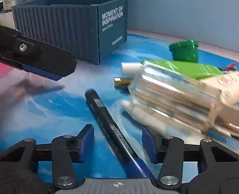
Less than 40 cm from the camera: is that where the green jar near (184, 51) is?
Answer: yep
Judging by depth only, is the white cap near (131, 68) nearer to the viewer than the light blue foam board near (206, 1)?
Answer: yep
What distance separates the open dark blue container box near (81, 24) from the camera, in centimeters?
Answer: 23.7
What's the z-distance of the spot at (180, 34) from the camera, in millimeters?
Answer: 370
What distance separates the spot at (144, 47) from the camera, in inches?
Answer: 12.6
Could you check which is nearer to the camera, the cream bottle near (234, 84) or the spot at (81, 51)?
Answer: cream bottle near (234, 84)
